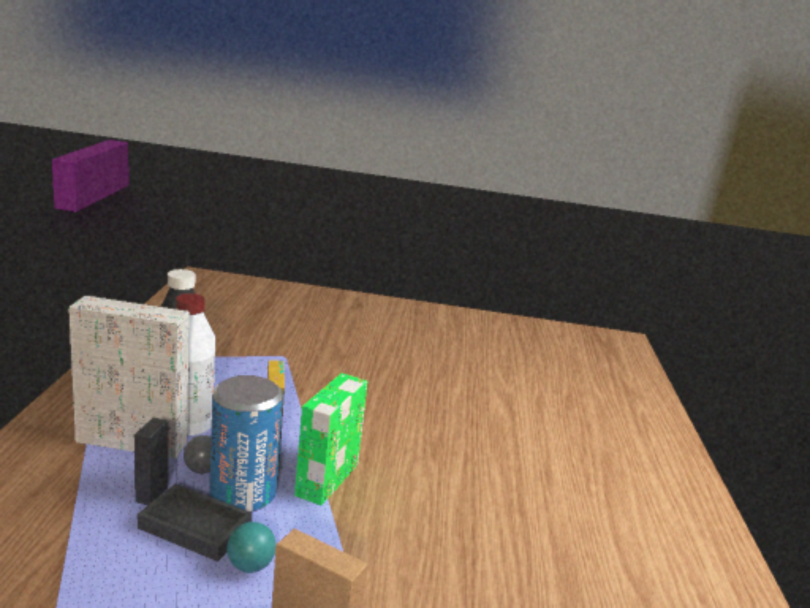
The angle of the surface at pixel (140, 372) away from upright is 0°.
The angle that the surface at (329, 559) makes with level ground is 1°.
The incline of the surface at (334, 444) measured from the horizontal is 90°.
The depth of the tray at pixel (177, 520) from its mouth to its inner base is 1.2cm.
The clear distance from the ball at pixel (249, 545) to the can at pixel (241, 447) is 4.9cm.
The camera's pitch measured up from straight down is 68°.
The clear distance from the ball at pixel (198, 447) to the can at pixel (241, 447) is 0.7cm.
